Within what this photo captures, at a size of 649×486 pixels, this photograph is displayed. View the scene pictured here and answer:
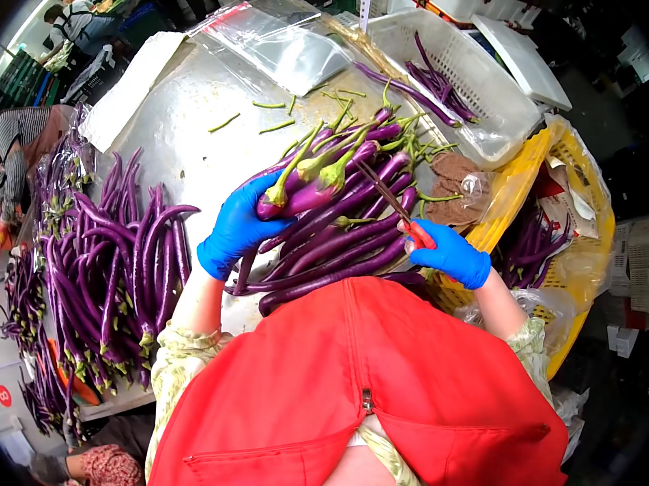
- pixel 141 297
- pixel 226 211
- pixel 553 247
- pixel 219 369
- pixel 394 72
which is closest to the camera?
pixel 219 369

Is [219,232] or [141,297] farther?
[141,297]

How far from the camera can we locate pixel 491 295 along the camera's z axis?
27.3cm

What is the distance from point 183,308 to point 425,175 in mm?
534

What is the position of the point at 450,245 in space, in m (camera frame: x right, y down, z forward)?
(0.166, 0.003, 0.299)

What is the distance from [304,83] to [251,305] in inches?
21.41

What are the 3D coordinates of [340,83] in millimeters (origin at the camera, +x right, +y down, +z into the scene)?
(43, -404, 537)

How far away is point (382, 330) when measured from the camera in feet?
0.769

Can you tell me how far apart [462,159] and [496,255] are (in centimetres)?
29.5

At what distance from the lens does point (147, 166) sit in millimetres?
543

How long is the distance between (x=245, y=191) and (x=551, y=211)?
39.52 inches

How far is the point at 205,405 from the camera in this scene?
18.1 centimetres

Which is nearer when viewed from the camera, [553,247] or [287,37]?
[287,37]

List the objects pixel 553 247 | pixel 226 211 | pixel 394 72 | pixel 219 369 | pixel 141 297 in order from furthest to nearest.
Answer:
1. pixel 553 247
2. pixel 394 72
3. pixel 141 297
4. pixel 226 211
5. pixel 219 369

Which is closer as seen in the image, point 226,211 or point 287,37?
point 226,211

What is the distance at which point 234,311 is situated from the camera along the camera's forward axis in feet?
1.674

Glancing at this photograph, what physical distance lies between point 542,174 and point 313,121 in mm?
744

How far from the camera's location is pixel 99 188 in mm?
506

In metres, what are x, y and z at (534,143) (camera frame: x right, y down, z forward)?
(0.578, -0.273, 0.456)

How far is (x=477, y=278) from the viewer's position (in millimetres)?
276

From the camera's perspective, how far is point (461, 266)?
0.280m

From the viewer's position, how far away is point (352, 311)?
0.885ft

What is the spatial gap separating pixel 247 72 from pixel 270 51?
9.1 centimetres
